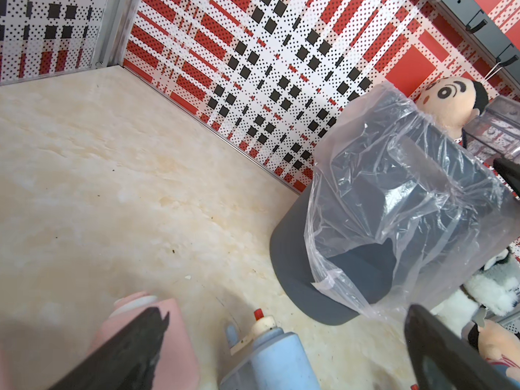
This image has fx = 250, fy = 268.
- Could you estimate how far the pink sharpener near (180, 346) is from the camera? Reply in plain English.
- That's 0.181 meters.
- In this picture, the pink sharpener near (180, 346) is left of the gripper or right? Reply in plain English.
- From what I can see, left.
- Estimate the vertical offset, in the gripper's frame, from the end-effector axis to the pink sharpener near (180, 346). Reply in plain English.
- The pink sharpener near (180, 346) is 0.096 meters down.
